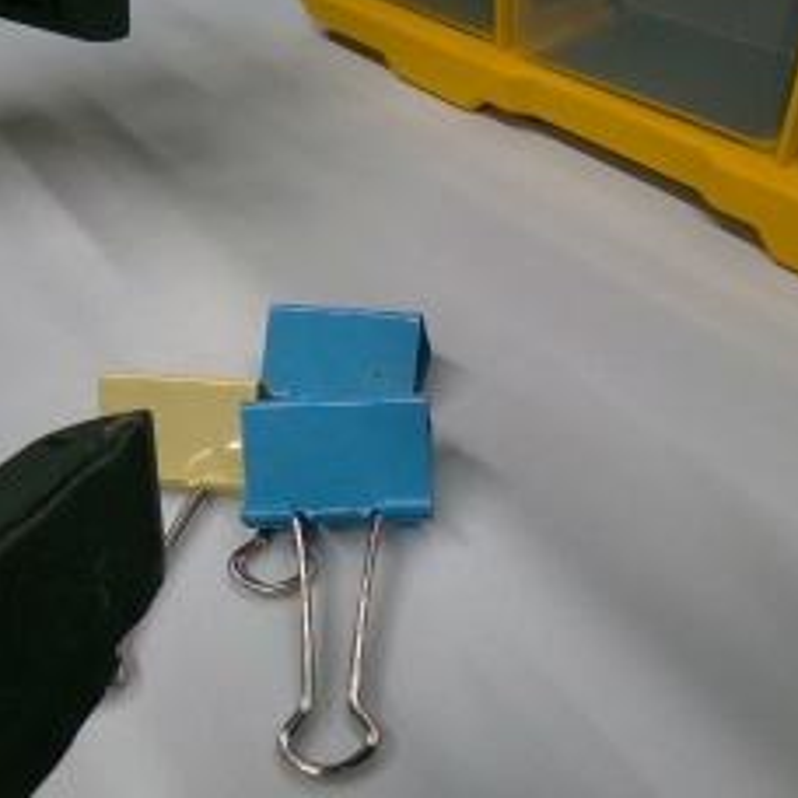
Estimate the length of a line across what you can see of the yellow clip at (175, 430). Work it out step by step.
Actual size ≈ 2.7 cm
Opposite edges: (172, 489), (179, 377)
Size in the image = sqrt((179 - 172)^2 + (489 - 377)^2) = 112 px
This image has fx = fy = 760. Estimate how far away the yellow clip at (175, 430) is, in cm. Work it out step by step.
Depth = focal length * actual size / size in the image = 760 * 2.7 / 112 = 18.3 cm
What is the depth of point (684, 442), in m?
0.185
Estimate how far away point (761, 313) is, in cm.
21.4
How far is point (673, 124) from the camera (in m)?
0.243
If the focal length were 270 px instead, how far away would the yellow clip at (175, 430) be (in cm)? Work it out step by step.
Depth = focal length * actual size / size in the image = 270 * 2.7 / 112 = 6.5 cm
